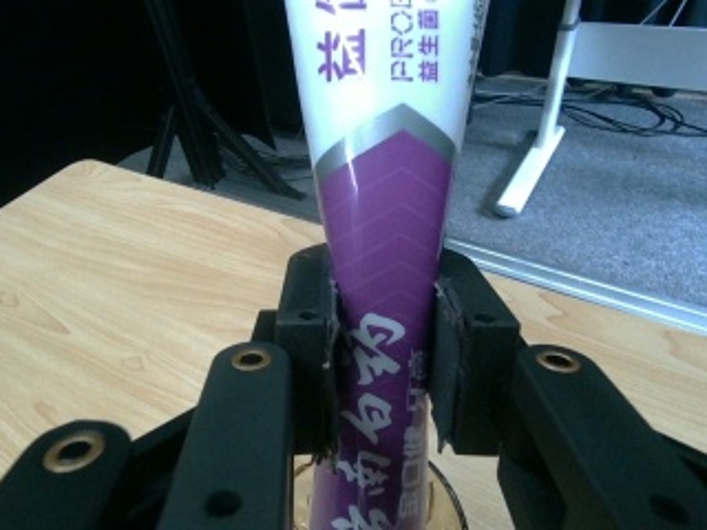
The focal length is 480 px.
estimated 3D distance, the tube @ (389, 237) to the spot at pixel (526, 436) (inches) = 1.5
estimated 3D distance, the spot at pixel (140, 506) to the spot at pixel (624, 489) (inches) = 2.2
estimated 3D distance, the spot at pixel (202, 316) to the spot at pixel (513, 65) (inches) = 76.9
